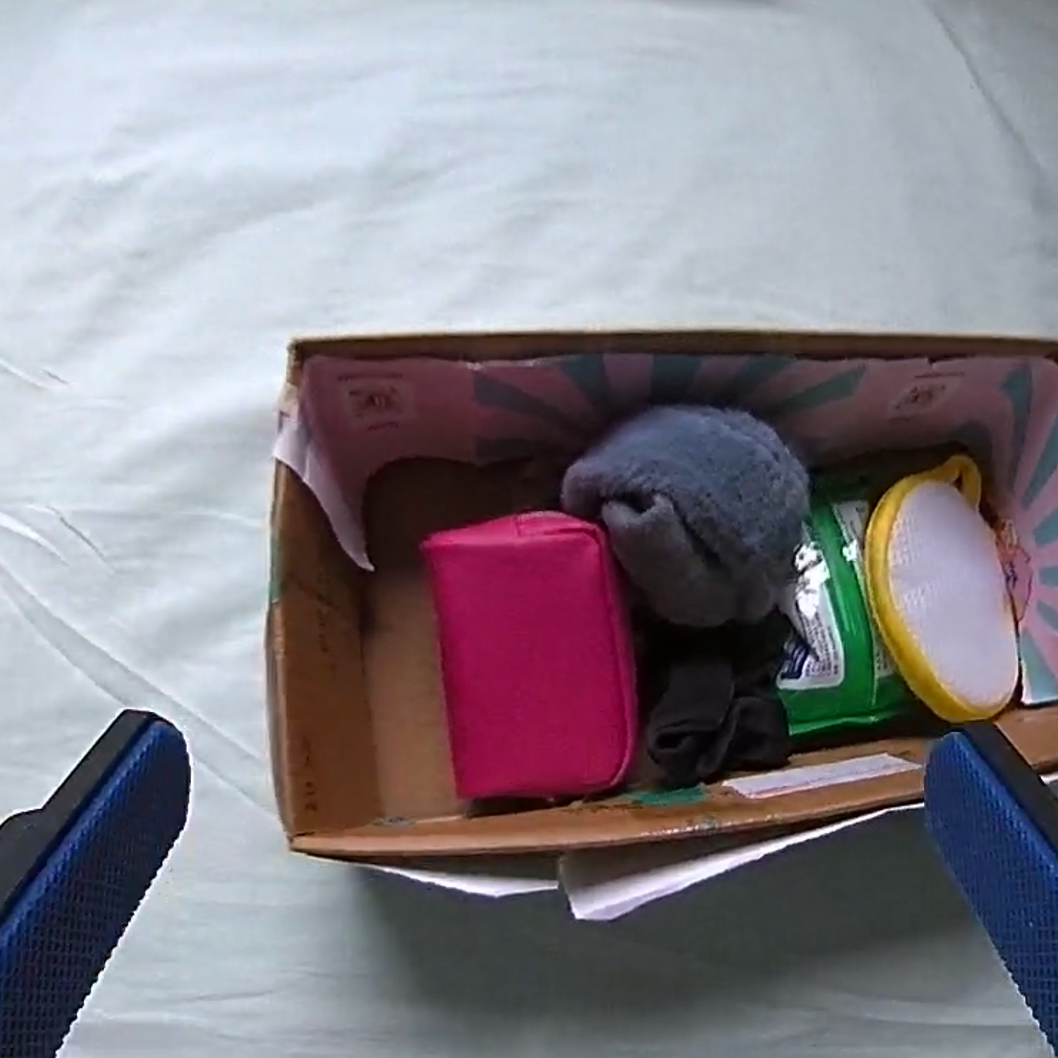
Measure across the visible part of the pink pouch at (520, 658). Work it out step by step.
True size: about 6.7 cm
Endpoints: (441, 670), (630, 643)
Apparent size = sqrt((630 - 441)^2 + (670 - 643)^2) = 191 px
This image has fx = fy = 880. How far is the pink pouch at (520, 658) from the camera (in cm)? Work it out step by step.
Depth = focal length * true size / apparent size = 880 * 6.7 / 191 = 30.9 cm
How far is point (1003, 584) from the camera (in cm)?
34.9
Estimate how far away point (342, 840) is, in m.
0.237
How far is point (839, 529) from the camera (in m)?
0.339
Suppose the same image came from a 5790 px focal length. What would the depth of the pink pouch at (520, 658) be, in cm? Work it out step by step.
Depth = focal length * true size / apparent size = 5790 * 6.7 / 191 = 203.1 cm
